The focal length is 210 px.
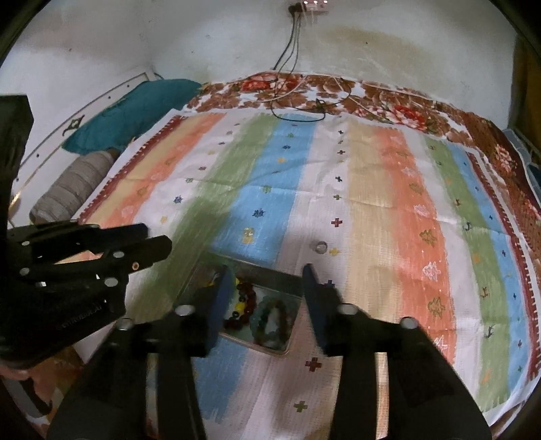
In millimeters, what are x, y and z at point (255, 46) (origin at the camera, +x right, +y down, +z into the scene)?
(-69, -819, 719)

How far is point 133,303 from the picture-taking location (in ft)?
0.877

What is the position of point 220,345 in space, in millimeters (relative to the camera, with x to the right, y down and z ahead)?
(-64, 162, 234)

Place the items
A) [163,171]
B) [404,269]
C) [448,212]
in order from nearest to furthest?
[404,269] < [448,212] < [163,171]

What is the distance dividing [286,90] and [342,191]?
0.629 metres

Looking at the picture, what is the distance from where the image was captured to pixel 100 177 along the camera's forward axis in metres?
0.517

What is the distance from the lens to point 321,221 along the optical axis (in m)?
0.351

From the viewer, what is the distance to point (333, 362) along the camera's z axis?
206 mm

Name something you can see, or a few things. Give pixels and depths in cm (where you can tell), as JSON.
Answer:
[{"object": "silver ring", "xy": [320, 247]}, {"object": "teal pillow", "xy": [135, 112], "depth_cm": 63.7}, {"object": "beads", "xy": [245, 294], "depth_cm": 27.6}, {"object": "bangle", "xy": [262, 322]}, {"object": "grey roll", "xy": [74, 190]}]

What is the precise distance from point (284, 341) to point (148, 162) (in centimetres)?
60.1

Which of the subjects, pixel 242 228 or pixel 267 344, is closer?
pixel 267 344

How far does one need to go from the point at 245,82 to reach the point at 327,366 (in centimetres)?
106.3

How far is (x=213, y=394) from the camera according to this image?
0.182 meters

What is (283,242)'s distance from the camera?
335mm

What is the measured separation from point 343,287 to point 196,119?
761mm

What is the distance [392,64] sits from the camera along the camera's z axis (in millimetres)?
596

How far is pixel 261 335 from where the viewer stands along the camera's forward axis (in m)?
0.242

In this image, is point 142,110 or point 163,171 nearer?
point 163,171
